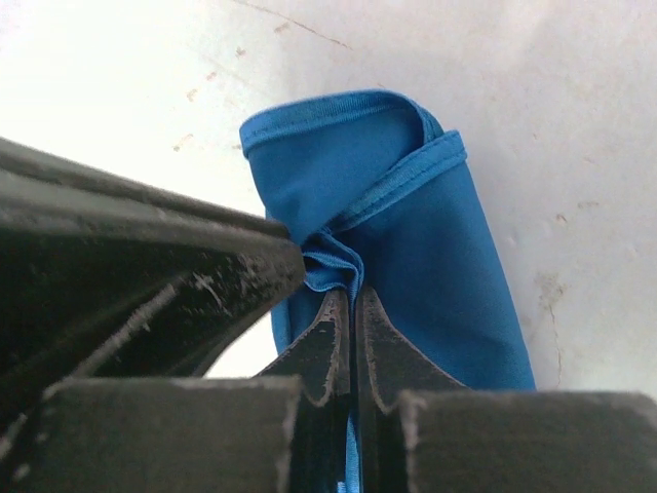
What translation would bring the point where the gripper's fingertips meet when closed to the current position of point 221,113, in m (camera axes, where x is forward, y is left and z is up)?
(0.032, 0.051, 0.071)

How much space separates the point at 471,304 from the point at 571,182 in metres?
0.052

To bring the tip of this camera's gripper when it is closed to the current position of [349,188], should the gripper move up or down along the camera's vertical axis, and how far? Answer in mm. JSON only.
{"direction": "up", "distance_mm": 34}

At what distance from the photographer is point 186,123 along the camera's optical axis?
0.187 meters

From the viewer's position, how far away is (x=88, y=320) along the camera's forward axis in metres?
0.079

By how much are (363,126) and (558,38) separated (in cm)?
7.2

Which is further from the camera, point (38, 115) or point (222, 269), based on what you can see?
point (38, 115)

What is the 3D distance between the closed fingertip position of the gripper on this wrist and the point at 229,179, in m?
0.072

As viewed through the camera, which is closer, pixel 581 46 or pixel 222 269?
pixel 222 269

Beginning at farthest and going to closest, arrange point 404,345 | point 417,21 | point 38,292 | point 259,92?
point 259,92, point 417,21, point 404,345, point 38,292

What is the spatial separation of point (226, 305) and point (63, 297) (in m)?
0.034

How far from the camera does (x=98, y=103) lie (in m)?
0.204

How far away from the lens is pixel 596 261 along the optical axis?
0.133m

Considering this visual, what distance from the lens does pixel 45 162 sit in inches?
3.07

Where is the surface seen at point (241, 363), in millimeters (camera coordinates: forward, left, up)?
(178, 34, -46)

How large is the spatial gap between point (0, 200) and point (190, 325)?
0.045 m

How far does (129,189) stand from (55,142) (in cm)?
15.8

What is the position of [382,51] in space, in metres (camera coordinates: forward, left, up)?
(0.158, -0.020, 0.070)

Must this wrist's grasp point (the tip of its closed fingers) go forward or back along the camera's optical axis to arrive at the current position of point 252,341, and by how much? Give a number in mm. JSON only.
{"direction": "forward", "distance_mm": 27}

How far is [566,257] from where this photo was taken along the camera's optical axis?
0.136 m

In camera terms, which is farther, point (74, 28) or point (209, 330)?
point (74, 28)

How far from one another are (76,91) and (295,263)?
6.33 inches

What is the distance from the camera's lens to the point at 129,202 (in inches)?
3.17

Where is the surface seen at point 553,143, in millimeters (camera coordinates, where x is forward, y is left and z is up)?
(138, -73, 33)

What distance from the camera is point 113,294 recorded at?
8.0 cm

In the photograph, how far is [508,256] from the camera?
0.468 ft

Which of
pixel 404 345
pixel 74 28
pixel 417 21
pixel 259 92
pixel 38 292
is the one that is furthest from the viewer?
pixel 74 28
